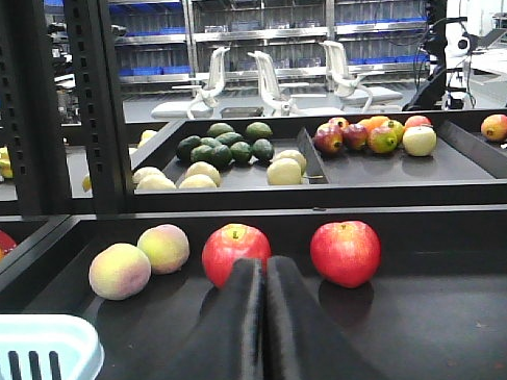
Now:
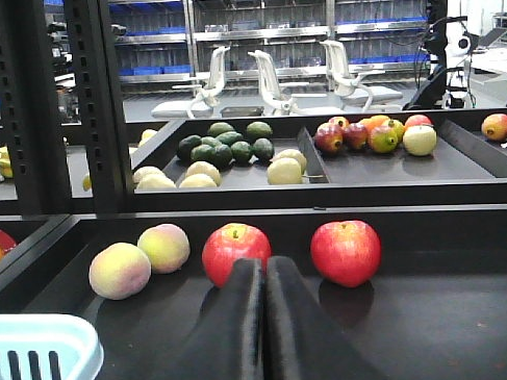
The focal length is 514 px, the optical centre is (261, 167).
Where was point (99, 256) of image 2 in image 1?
[99, 257]
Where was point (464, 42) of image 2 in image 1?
[464, 42]
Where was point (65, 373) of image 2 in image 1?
[65, 373]
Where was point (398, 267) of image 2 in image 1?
[397, 267]
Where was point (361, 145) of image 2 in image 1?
[361, 145]
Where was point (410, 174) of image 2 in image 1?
[409, 174]
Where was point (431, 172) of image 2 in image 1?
[431, 172]
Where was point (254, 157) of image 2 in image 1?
[254, 158]
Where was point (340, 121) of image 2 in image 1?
[340, 121]
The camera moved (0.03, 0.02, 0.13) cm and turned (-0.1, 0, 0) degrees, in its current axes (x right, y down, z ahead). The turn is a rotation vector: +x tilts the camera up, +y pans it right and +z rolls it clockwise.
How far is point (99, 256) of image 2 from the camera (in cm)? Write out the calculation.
Same point in image 1: (99, 257)
Lens distortion: small
With the camera's turn undone = (99, 257) rotated by (0.1, 0, 0) degrees = (99, 256)
Parallax in x = 99 − 99 = 0 px, too small to triangulate
Estimated depth ≈ 71.9 cm
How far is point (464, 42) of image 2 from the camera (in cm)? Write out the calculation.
Same point in image 1: (464, 42)
Lens distortion: small
With the camera's turn undone = (464, 42) rotated by (0.1, 0, 0) degrees = (464, 41)
Parallax in y = 41 − 42 = -1 px, too small to triangulate
Estimated depth ≈ 218.0 cm
